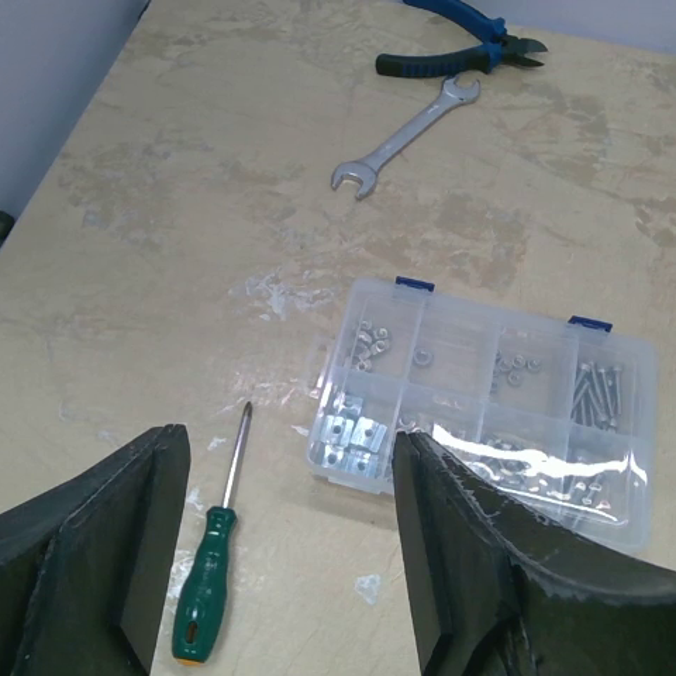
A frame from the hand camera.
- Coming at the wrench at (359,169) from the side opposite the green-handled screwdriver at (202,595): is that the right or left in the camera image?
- Right
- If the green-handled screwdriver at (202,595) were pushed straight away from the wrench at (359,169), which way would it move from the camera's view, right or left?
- Left
